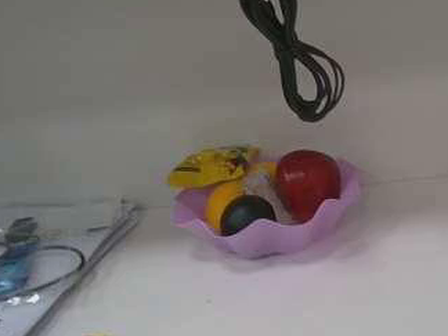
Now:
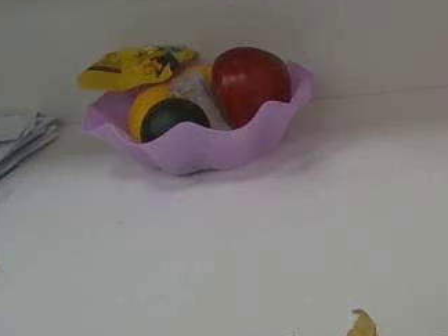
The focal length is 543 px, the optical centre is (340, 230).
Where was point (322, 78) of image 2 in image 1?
[364, 167]
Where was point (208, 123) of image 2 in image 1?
[274, 215]
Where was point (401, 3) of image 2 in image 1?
[432, 106]
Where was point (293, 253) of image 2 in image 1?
[354, 329]
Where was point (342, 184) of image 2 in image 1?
[388, 267]
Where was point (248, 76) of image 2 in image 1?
[306, 175]
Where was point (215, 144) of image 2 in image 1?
[282, 235]
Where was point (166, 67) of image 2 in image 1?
[238, 167]
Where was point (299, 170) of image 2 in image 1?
[351, 254]
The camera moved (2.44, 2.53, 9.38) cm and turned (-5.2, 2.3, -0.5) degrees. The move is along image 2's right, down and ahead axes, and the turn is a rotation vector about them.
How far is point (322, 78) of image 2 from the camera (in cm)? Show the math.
Match in image 1: (364, 167)
Lens distortion: small
Without the rotation = (364, 167) rotated by (5.2, -2.3, 0.5) degrees = (343, 117)
Shift in y = 117 - 78 = 39 px
Pixels from centre = 117 - 230 = -113 px
Depth = (focal length · move down - pixels from centre · move ahead) / shift = (543 · 2.53 - (-113) · 9.38) / 39 = (1373.79 - (-1059.94)) / 39 = 2433.73 / 39 = 62.4 cm
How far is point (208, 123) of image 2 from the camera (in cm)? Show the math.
Match in image 1: (274, 215)
Lens distortion: small
Without the rotation = (274, 215) rotated by (5.2, -2.3, 0.5) degrees = (252, 165)
Shift in x = 252 - 208 = 44 px
Pixels from centre = 252 - 340 = -88 px
Depth = (focal length · move right - pixels from centre · move ahead) / shift = (543 · 2.44 - (-88) · 9.38) / 44 = (1324.92 - (-825.44)) / 44 = 2150.36 / 44 = 48.9 cm
